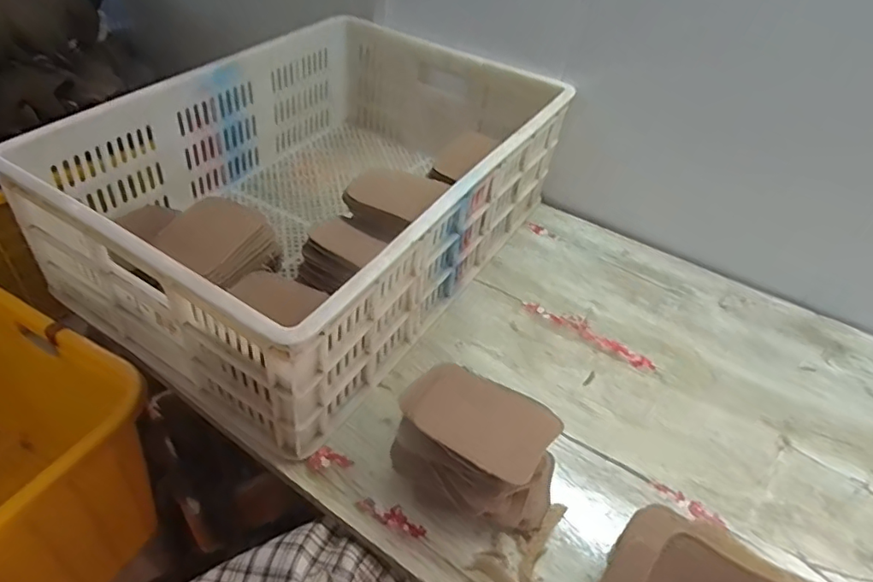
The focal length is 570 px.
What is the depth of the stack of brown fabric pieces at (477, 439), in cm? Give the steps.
Opposite edges: (399, 409), (553, 469)
Actual size ≈ 15.0 cm
Apparent size = √((553 − 399)² + (469 − 409)²) = 165 px
Depth = focal length × actual size ÷ apparent size = 570 × 15.0 ÷ 165 = 51.8 cm
